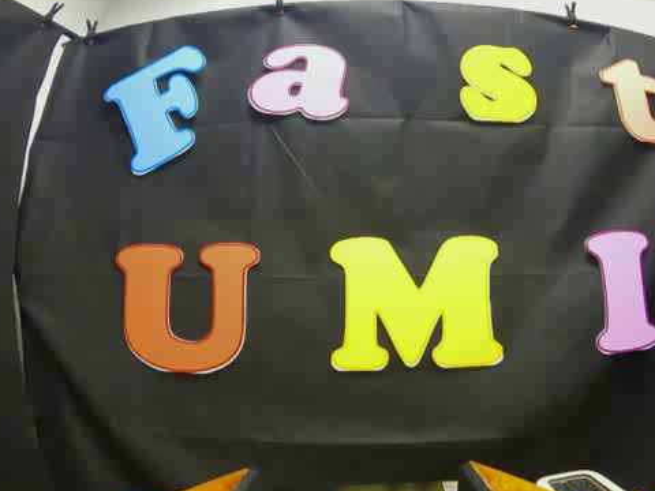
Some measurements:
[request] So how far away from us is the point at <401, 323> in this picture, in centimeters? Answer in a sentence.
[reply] Looking through the camera, the point at <401, 323> is about 82.9 centimeters away.
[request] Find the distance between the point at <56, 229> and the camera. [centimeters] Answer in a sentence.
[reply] Along the camera's viewing axis, the point at <56, 229> is 83.6 centimeters out.
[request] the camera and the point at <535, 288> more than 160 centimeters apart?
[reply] nope
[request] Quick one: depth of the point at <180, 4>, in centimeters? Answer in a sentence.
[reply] From the viewpoint of this photo, the point at <180, 4> is 106.9 centimeters away.
